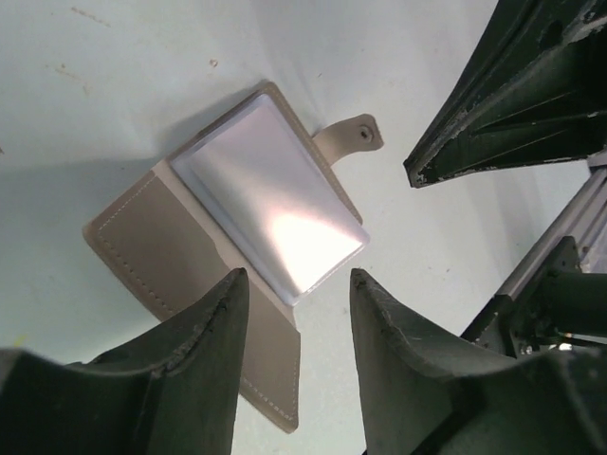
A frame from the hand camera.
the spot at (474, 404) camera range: 2 in
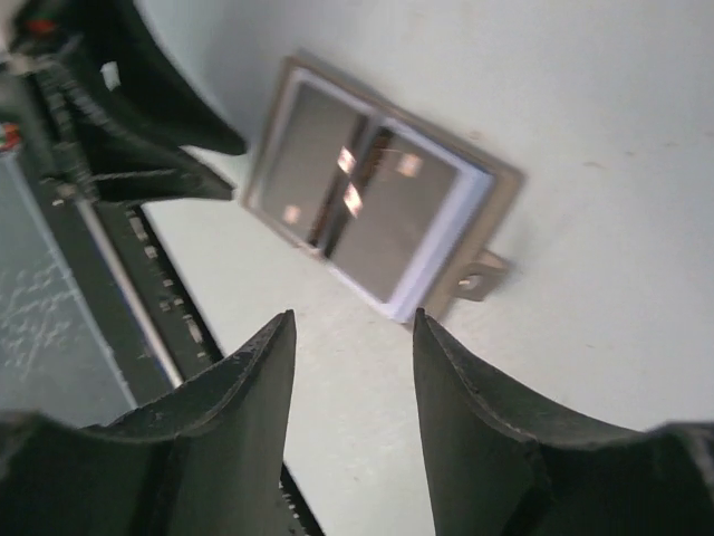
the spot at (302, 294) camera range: 13 in
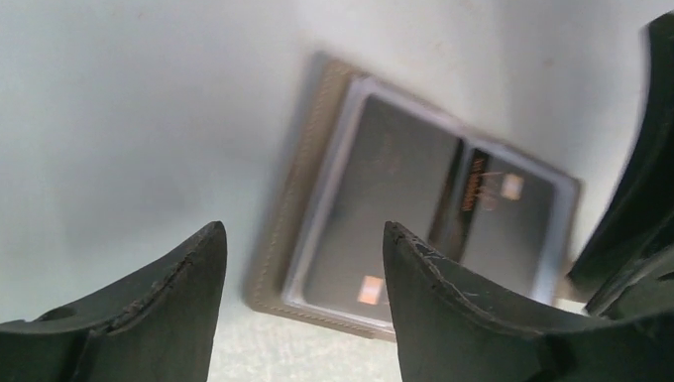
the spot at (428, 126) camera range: 8 in
